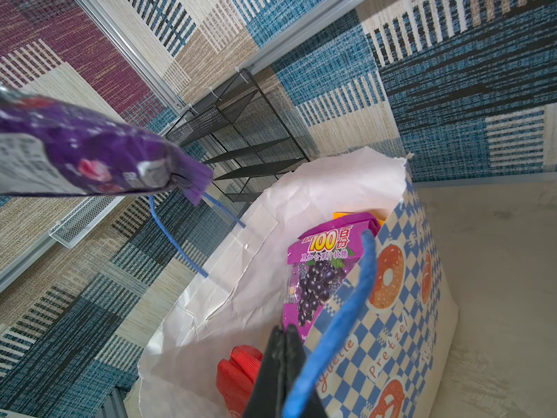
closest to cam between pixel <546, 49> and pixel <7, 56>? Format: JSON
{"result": "pixel <546, 49>"}
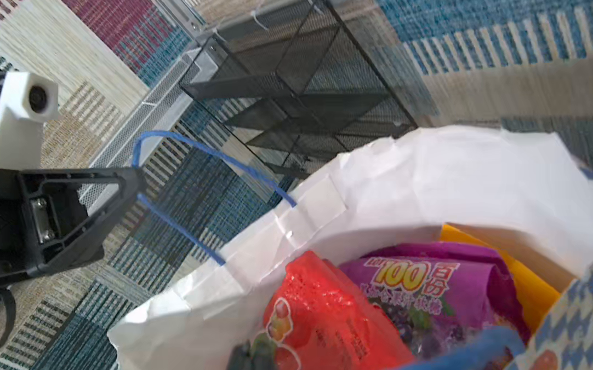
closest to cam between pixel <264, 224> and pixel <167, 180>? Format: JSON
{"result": "pixel <264, 224>"}
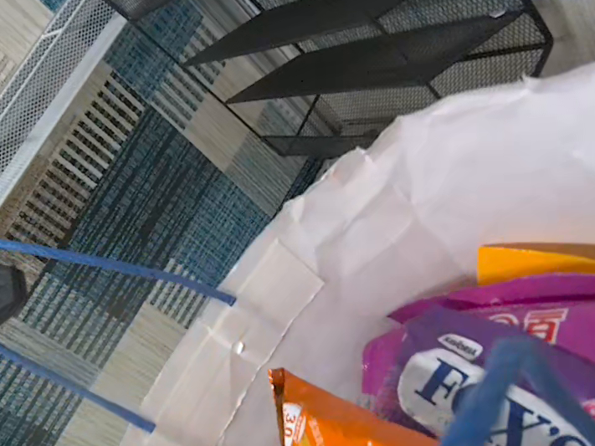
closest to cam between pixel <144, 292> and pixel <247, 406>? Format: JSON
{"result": "pixel <247, 406>"}
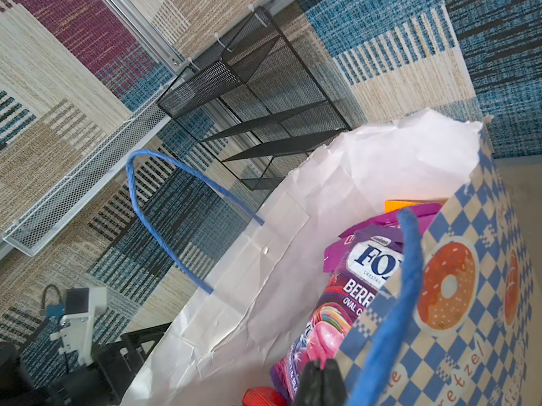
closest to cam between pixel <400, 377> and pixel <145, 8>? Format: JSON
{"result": "pixel <400, 377>"}
